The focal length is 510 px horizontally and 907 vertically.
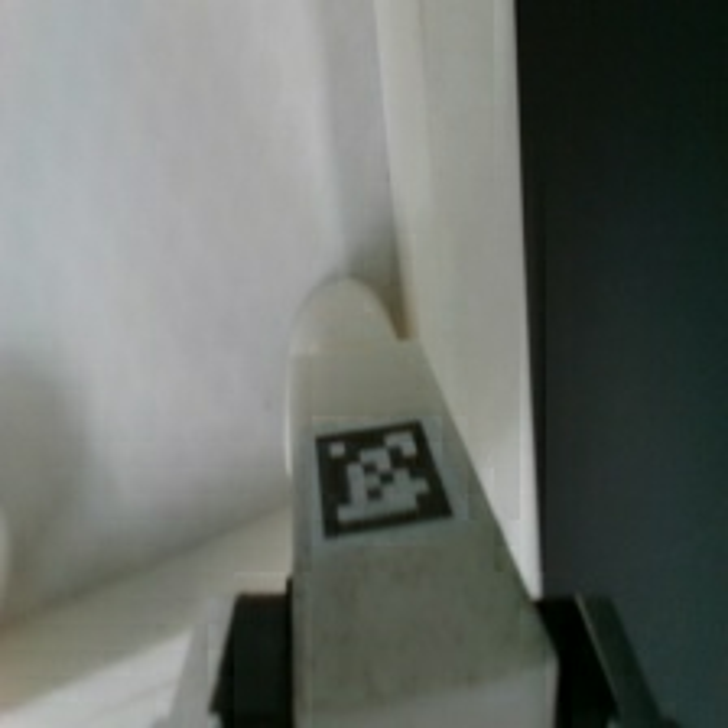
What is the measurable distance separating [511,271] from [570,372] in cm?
5.2

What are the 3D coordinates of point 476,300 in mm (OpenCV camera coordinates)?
(26, -8, 124)

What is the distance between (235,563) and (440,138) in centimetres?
8.8

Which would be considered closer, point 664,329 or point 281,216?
point 281,216

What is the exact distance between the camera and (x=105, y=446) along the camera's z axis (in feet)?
0.48

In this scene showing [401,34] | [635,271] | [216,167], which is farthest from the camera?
[635,271]

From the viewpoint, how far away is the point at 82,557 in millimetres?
152

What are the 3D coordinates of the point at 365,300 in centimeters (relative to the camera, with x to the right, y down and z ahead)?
(-0.1, -0.9, 14.1)

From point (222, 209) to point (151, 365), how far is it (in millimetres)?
32

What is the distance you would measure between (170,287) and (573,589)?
14.3 cm

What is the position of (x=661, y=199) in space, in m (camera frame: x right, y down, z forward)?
(0.089, -0.027, 0.157)

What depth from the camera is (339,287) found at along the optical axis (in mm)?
144

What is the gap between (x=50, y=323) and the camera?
0.452ft

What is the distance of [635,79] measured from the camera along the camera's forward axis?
148mm

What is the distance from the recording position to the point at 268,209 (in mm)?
140

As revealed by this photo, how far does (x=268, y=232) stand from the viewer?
141 millimetres

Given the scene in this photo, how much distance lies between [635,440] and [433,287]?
0.09 meters

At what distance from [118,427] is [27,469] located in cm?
2.6

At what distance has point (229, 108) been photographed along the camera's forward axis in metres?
0.13

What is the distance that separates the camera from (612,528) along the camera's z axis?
0.18 meters

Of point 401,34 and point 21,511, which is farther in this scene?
point 21,511

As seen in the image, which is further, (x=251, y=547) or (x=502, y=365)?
(x=251, y=547)

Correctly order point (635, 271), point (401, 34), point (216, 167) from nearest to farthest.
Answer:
1. point (401, 34)
2. point (216, 167)
3. point (635, 271)
